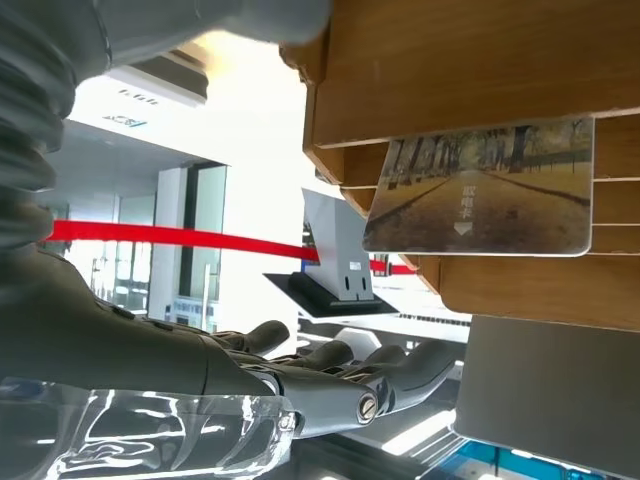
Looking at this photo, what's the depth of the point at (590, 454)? around 239 millimetres
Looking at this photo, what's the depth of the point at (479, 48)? around 113 millimetres
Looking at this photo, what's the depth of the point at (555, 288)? around 200 millimetres
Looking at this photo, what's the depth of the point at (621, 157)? around 115 millimetres
